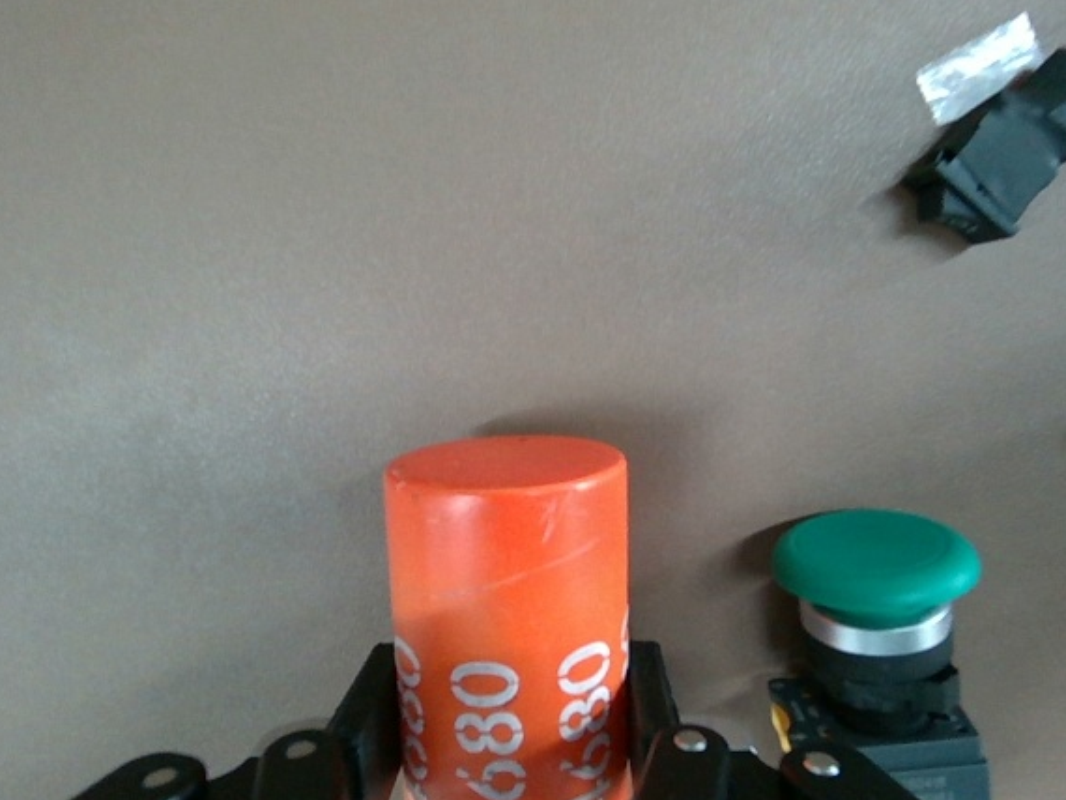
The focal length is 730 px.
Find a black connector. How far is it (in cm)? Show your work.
Pixel: (999, 156)
Opposite edges: (973, 110), (1049, 181)
Size in pixels = √((1049 - 973)² + (181 - 110)²) = 104 px
Physical size ≈ 2.0 cm
Distance = focal length × physical size / size in pixels = 730 × 2.0 / 104 = 14.0 cm
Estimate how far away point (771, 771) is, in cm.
11.4
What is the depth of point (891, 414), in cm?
15.9
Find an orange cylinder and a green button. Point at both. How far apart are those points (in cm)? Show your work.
Orange cylinder: at (505, 526), depth ≈ 11.5 cm
Green button: at (876, 567), depth ≈ 14.1 cm
Difference across the image ≈ 7.1 cm
Depth difference = 14.1 - 11.5 = 2.6 cm
Straight-line distance = √(difference across the image² + depth difference²) = √(7.1² + 2.6²) = 7.6 cm
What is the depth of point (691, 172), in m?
0.153
